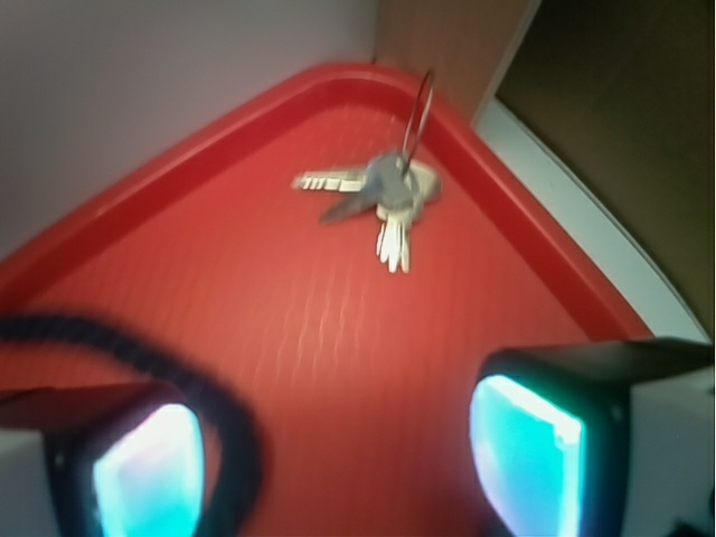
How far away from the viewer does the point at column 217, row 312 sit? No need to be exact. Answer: 18 cm
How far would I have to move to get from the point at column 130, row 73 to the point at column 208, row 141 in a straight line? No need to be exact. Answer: 5 cm
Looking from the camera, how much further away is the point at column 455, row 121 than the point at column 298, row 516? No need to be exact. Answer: 3 cm
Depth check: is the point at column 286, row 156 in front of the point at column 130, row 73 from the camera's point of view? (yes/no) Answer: No
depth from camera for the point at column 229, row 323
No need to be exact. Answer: 18 cm
